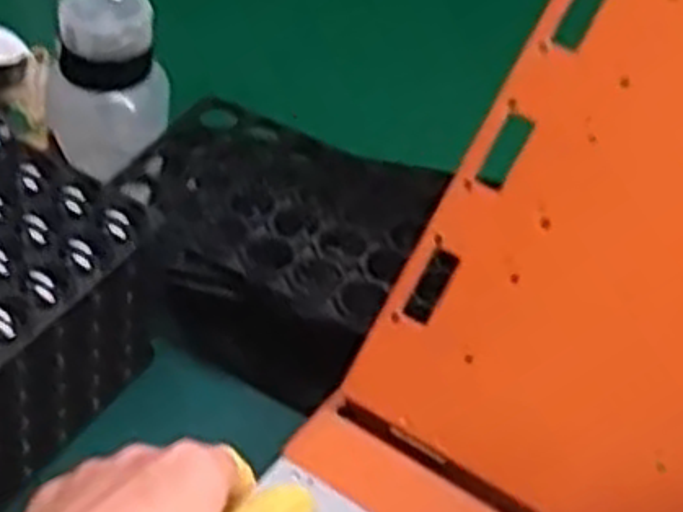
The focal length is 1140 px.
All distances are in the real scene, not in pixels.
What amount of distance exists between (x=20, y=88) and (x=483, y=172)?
306 mm

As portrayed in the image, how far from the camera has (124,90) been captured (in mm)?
539

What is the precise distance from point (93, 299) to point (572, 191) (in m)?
0.190

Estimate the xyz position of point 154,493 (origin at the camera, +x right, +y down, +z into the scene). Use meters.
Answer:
(-0.064, 0.081, 0.379)

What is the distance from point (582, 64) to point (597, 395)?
12.6cm

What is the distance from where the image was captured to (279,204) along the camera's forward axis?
525 mm

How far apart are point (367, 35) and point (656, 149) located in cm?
59.4

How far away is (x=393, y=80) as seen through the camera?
1014 millimetres

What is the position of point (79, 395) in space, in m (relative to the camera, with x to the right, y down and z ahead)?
(-0.112, 0.059, 0.475)

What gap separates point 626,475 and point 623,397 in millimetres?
29

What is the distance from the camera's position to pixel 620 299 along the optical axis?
440 mm

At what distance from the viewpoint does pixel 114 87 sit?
21.09 inches

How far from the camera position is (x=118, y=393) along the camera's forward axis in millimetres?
509

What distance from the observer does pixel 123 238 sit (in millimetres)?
454

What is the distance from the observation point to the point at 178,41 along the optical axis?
99.4cm

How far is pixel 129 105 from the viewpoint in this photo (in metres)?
0.546

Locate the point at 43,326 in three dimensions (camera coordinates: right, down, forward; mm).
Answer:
(-111, 26, 414)

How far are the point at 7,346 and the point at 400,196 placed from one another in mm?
206
